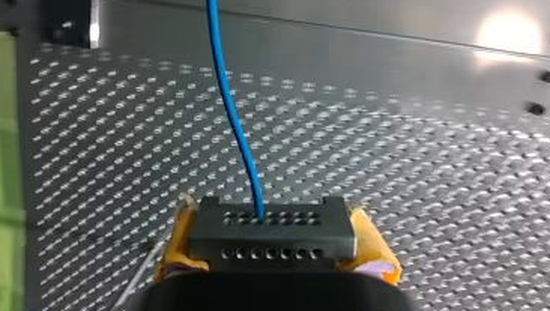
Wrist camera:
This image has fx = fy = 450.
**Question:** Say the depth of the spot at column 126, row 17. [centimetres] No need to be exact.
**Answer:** 42 centimetres.

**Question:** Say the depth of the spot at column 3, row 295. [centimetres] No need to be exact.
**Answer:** 55 centimetres.

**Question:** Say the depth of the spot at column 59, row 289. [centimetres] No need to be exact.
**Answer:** 54 centimetres.

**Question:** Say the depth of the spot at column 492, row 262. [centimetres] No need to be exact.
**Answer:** 47 centimetres.

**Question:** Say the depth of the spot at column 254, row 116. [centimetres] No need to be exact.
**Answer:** 44 centimetres.

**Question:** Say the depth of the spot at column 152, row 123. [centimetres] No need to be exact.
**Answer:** 46 centimetres.

